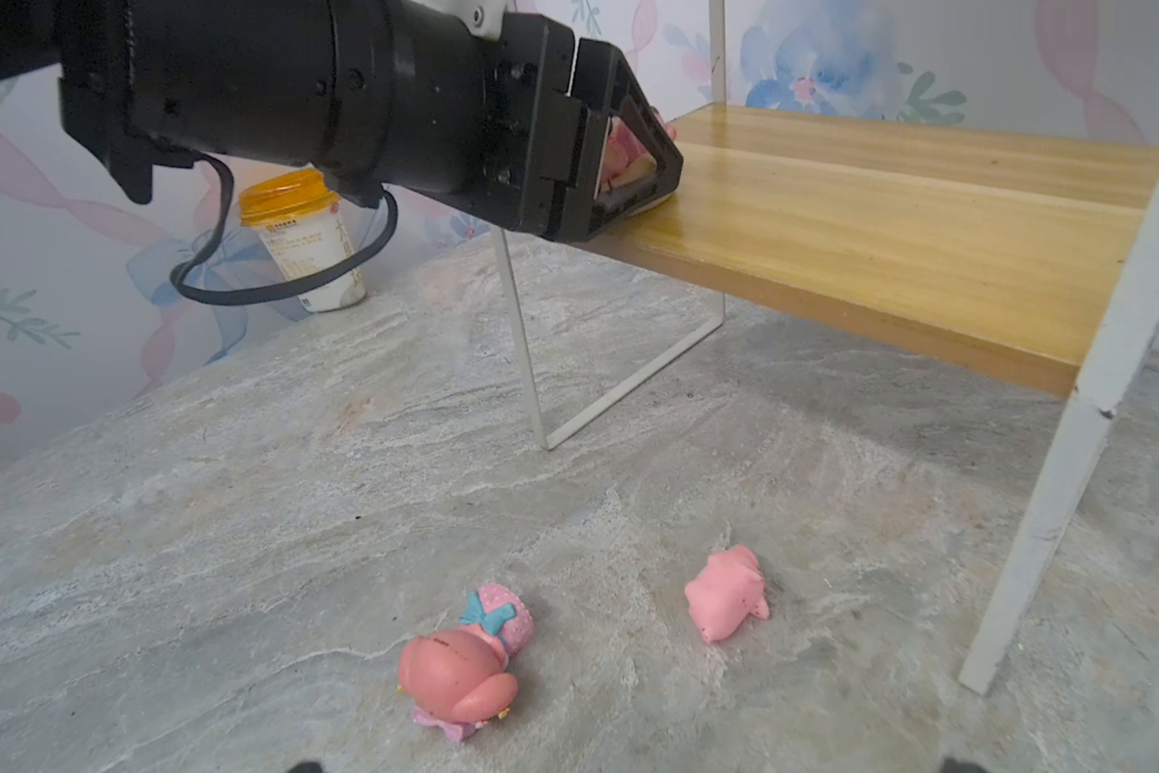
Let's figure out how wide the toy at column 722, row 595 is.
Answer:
1.5 in
